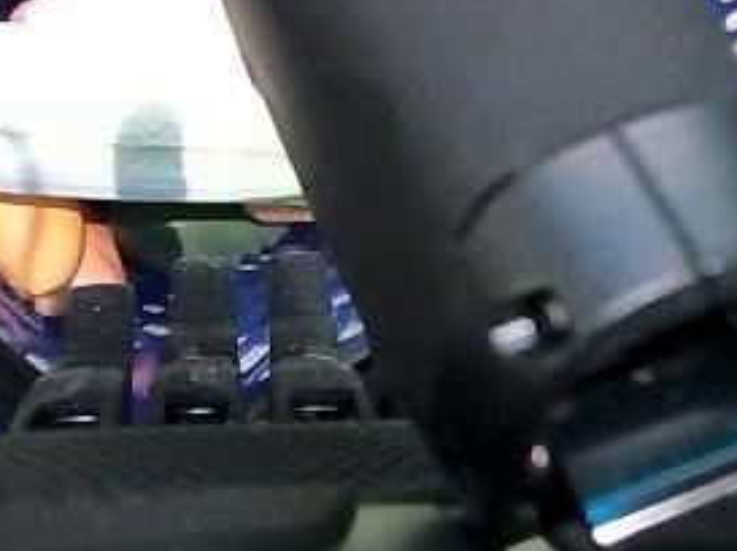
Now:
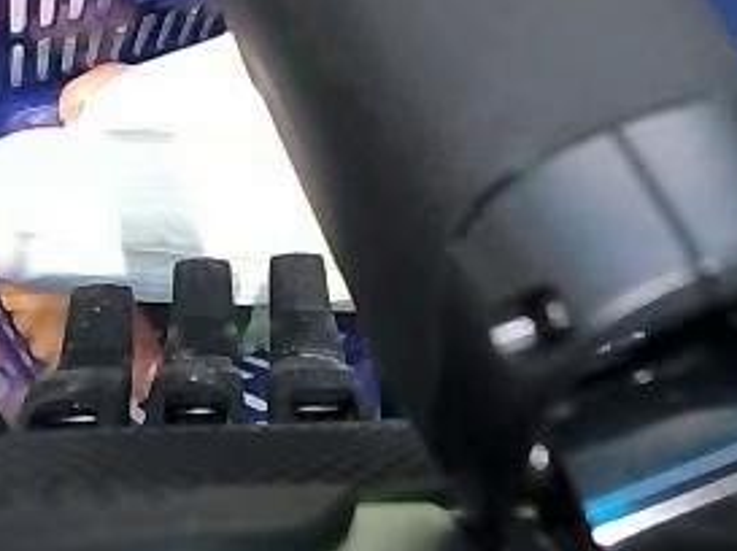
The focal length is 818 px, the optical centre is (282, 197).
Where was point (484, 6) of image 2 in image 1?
on the gripper
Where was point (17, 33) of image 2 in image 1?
out of view
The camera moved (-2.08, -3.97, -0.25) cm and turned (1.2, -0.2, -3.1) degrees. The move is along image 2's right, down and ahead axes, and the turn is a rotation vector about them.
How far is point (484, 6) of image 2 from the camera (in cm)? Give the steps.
Match in image 1: it moves with the camera, so can't triangulate
Depth by eye ≈ 6.0 cm
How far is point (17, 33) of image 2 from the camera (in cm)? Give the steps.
Match in image 1: out of view, so can't triangulate
Depth by eye ≈ 41.3 cm
